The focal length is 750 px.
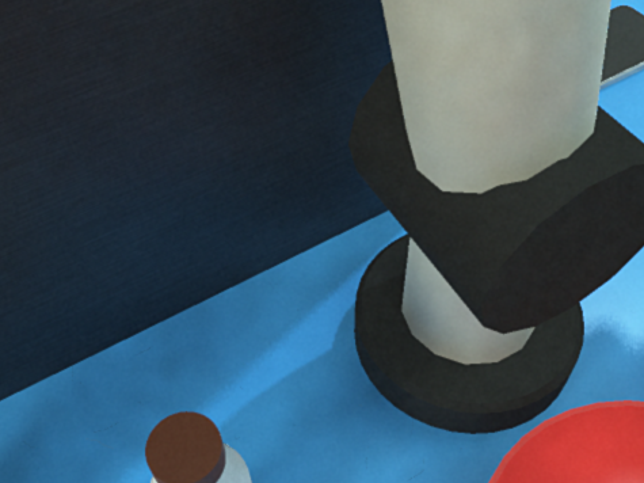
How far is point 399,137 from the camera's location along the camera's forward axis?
1.123 ft

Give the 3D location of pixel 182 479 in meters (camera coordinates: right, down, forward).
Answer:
(-0.053, 0.090, 0.278)

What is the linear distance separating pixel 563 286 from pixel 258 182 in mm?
185

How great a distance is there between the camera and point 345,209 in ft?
1.69

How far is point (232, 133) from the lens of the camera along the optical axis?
0.41 meters

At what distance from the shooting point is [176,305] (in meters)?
0.49

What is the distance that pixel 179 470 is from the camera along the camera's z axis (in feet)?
0.92

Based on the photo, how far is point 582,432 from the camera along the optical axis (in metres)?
0.40

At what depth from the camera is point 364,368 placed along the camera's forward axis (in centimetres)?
45.9

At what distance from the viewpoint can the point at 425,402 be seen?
0.42 meters

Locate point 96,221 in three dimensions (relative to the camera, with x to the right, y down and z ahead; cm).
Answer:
(-12.1, -1.1, 39.6)

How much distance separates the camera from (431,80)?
0.27 m

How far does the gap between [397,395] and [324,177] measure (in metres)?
0.14

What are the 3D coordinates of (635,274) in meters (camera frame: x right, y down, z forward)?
(0.206, 0.022, 0.506)
